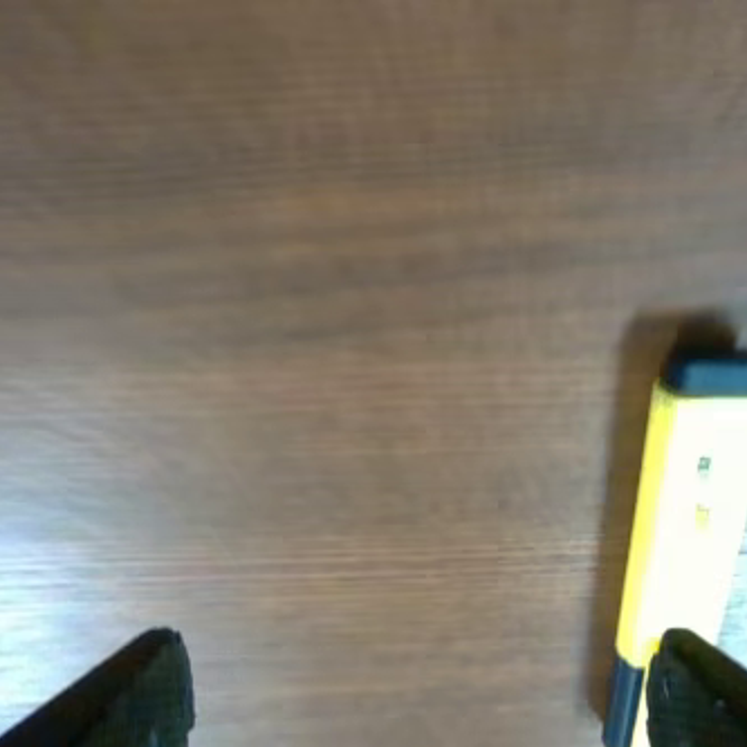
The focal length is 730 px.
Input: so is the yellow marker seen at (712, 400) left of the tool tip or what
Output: nope
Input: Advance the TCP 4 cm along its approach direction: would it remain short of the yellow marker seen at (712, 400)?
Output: yep
